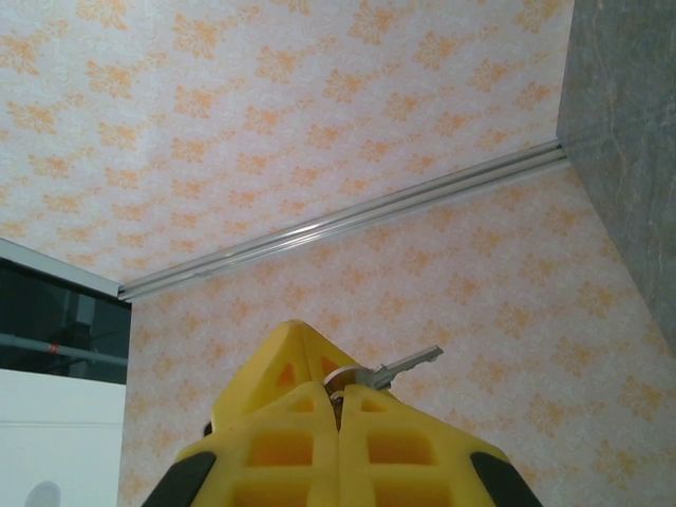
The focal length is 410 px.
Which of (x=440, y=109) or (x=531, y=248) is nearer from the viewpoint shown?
(x=440, y=109)

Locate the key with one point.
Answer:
[404,364]

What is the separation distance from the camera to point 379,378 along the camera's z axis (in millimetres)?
108

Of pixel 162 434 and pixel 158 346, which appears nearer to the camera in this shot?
pixel 162 434

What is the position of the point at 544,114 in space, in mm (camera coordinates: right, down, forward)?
(320, -214, 648)

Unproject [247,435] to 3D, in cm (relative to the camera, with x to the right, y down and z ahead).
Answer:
(-1.6, 3.1, 6.9)

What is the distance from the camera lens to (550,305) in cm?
63.7

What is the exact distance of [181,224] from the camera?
30.54 inches

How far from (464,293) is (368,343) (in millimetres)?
186

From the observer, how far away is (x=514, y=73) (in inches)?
22.27

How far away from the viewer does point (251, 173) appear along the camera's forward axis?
0.68m

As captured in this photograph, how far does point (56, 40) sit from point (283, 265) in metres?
0.51

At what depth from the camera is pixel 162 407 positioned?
2.685ft

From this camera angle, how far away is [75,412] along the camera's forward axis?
3.340 ft

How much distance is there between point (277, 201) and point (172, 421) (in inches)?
18.68

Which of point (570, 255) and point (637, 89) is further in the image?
point (570, 255)

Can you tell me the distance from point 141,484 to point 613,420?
2.638 ft

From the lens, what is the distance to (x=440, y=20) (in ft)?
1.58
